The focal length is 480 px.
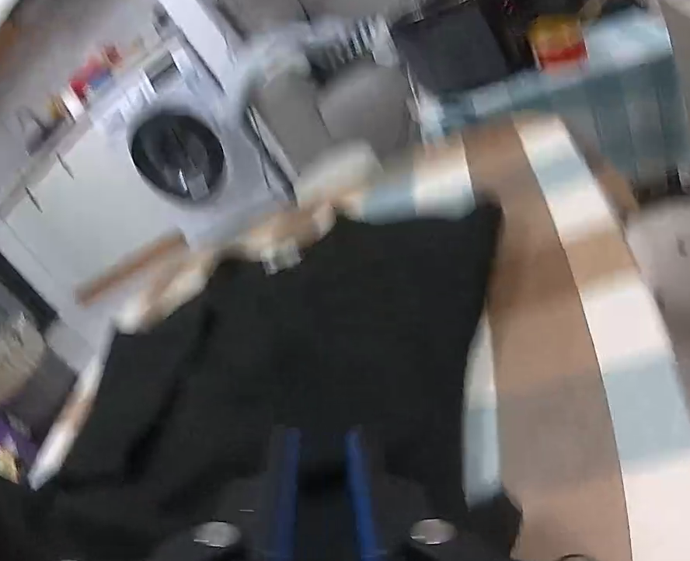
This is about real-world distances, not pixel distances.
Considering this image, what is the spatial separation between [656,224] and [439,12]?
658 mm

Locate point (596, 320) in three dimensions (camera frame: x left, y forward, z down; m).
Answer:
(-0.168, 0.288, 0.024)

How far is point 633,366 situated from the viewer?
0.245 meters

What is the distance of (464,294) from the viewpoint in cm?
34.6

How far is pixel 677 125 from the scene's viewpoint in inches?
31.33

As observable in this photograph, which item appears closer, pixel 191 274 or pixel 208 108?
pixel 191 274

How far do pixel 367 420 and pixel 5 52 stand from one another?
3101mm

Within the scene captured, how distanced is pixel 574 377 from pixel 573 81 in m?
0.779

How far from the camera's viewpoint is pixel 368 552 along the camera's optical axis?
73 mm

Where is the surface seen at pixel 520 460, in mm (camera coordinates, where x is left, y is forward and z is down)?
(-100, 241, 98)

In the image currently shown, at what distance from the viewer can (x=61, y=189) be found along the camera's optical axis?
234.8 centimetres

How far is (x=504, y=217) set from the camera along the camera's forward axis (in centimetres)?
43.1

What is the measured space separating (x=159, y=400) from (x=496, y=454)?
34.3 cm

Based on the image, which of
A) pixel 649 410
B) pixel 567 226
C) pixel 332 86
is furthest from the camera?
pixel 332 86

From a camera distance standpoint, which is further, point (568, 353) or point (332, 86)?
point (332, 86)

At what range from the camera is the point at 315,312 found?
43.7cm

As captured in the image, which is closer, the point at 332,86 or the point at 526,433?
the point at 526,433

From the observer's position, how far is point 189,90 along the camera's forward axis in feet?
6.210

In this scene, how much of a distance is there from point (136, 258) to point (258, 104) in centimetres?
140.4

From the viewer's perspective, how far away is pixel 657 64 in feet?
2.404

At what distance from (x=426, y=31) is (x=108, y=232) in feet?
7.346

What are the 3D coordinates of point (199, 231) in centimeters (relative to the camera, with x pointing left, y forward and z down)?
(75.8, 241.6, -26.6)

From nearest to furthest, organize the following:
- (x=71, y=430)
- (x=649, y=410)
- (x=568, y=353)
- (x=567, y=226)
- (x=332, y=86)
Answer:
(x=649, y=410)
(x=568, y=353)
(x=567, y=226)
(x=71, y=430)
(x=332, y=86)
